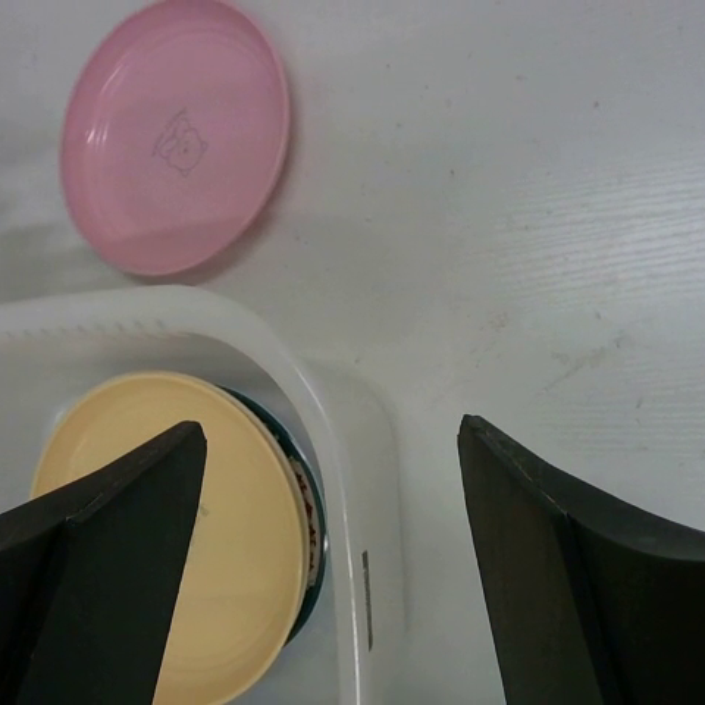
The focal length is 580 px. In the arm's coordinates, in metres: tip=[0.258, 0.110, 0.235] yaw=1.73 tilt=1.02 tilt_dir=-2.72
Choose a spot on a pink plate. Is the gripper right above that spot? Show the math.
Pink plate: pixel (172, 132)
Where the gripper would land: (480, 418)
Gap right in the image ≈ -0.217 m
Gap up in the image ≈ 0.212 m
Image right, in the arm's axes = (cos(yaw), sin(yaw)) = (cos(1.73), sin(1.73)) = (-0.159, 0.987)
Image up, in the arm's axes = (-sin(yaw), cos(yaw)) = (-0.987, -0.159)
Move = gap right * image right + gap up * image up = -0.217 * (-0.159, 0.987) + 0.212 * (-0.987, -0.159) = (-0.175, -0.248) m
New position = tip + move = (0.258, 0.110) + (-0.175, -0.248) = (0.083, -0.138) m
Distance to move = sqrt((-0.175)^2 + (-0.248)^2) = 0.304 m
Lined up (within 0.02 m)? 0.304 >= 0.02, so no
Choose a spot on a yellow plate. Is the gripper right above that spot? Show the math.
Yellow plate: pixel (238, 551)
Where the gripper would land: (480, 418)
Gap right in the image ≈ -0.137 m
Gap up in the image ≈ -0.078 m
Image right, in the arm's axes = (cos(yaw), sin(yaw)) = (cos(1.73), sin(1.73)) = (-0.159, 0.987)
Image up, in the arm's axes = (-sin(yaw), cos(yaw)) = (-0.987, -0.159)
Move = gap right * image right + gap up * image up = -0.137 * (-0.159, 0.987) + (-0.078) * (-0.987, -0.159) = (0.099, -0.123) m
New position = tip + move = (0.258, 0.110) + (0.099, -0.123) = (0.357, -0.013) m
Distance to move = sqrt(0.099^2 + (-0.123)^2) = 0.158 m
Lined up (within 0.02 m)? 0.158 >= 0.02, so no
